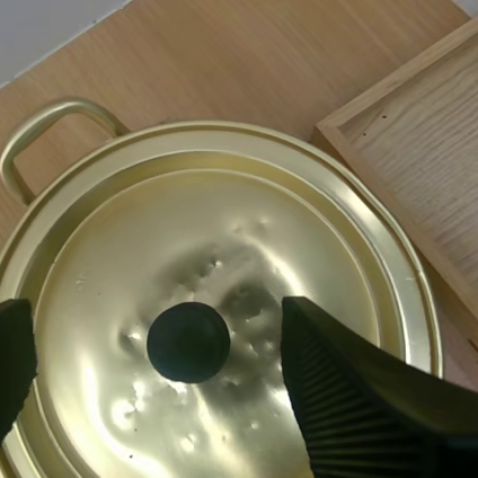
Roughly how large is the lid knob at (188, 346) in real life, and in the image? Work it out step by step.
True size ≈ 2.6 cm
Edges: (188, 302), (188, 382)
Size in the image = 382 − 302 = 80 px
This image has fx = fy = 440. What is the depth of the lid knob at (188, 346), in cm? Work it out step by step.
Depth = focal length × true size ÷ size in the image = 440 × 2.6 ÷ 80 = 14.3 cm
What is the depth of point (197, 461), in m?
0.152
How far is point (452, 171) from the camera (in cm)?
23.1
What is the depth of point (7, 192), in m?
0.266
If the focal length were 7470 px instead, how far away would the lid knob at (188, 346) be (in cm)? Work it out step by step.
Depth = focal length × true size ÷ size in the image = 7470 × 2.6 ÷ 80 = 242.8 cm
